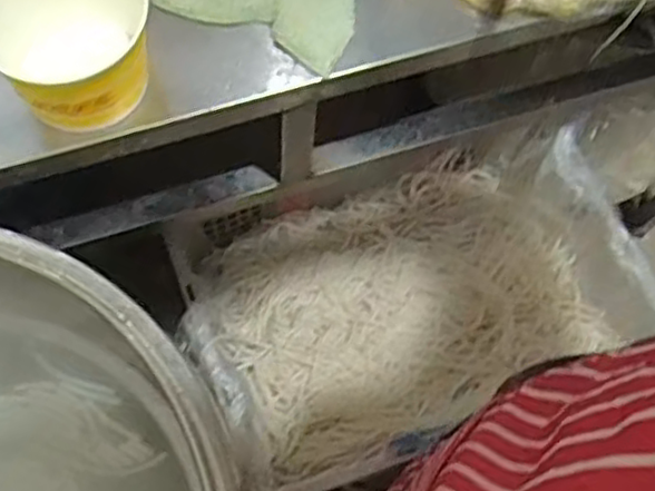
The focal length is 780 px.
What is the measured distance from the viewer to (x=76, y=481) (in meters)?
0.624

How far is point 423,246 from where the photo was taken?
943 mm

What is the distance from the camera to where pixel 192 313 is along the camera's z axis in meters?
0.828

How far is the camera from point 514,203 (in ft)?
3.110

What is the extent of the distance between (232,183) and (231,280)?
171mm

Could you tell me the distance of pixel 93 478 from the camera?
625 mm

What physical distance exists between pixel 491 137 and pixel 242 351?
383 mm

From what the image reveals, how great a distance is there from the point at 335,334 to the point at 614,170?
0.376 metres

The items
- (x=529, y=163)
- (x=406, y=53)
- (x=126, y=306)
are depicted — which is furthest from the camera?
(x=529, y=163)

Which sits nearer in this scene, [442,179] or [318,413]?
[318,413]

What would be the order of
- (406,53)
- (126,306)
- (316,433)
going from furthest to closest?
(316,433)
(406,53)
(126,306)

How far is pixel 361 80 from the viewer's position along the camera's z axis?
0.623m

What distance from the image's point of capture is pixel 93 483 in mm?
624

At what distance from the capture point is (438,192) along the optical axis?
96.0cm

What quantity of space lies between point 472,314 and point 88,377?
0.450 meters

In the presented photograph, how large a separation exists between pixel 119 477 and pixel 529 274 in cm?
53.5

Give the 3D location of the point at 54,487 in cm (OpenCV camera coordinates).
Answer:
(-22.4, 19.8, 62.3)

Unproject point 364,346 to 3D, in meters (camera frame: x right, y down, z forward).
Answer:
(0.042, 0.115, 0.880)

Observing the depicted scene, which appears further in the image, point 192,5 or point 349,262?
point 349,262

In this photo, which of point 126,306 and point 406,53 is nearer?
point 126,306

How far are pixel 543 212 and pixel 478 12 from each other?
0.412m

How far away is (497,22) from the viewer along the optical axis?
23.27 inches

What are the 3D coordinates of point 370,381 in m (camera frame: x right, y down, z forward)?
(0.047, 0.151, 0.867)
